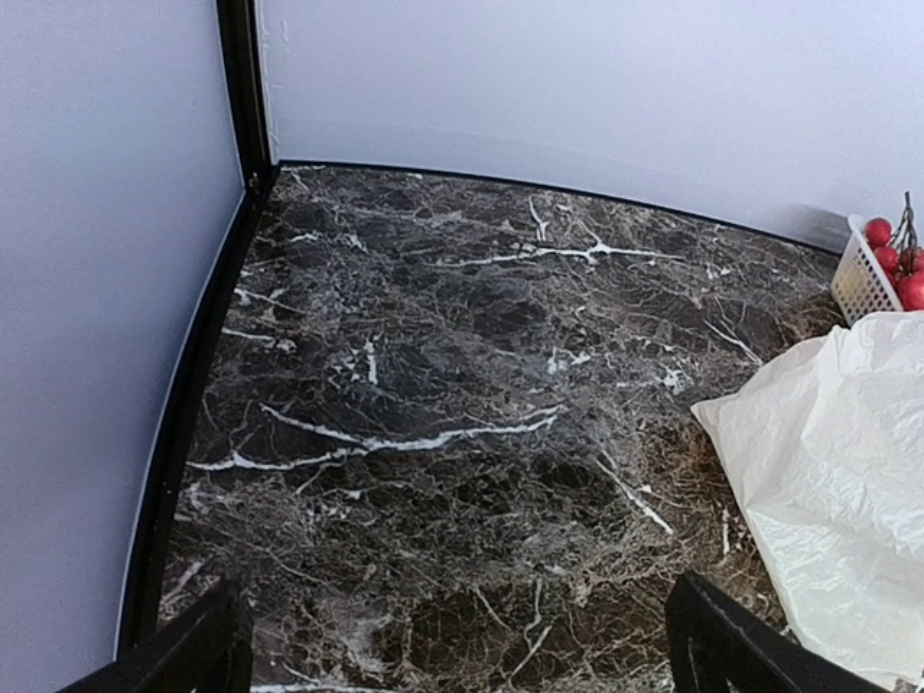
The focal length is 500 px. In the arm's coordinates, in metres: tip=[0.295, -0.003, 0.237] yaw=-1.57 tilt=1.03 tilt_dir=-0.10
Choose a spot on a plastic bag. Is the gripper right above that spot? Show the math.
Plastic bag: pixel (819, 441)
Where the gripper would land: (403, 635)
Offset right in the picture ≈ 0.256 m
Offset up in the picture ≈ 0.086 m
Picture right, in the arm's axes = (cos(yaw), sin(yaw)) = (cos(-1.57), sin(-1.57)) = (0.001, -1.000)
Picture up, in the arm's axes = (-sin(yaw), cos(yaw)) = (1.000, 0.001)
Move = offset right × picture right + offset up × picture up = 0.256 × (0.001, -1.000) + 0.086 × (1.000, 0.001) = (0.086, -0.256) m
Goal = tip + move = (0.295, -0.003) + (0.086, -0.256) = (0.381, -0.259) m
Distance to move = √(0.086² + (-0.256)²) = 0.270 m
Lined up (within 0.02 m)? 0.270 ≥ 0.02, so no
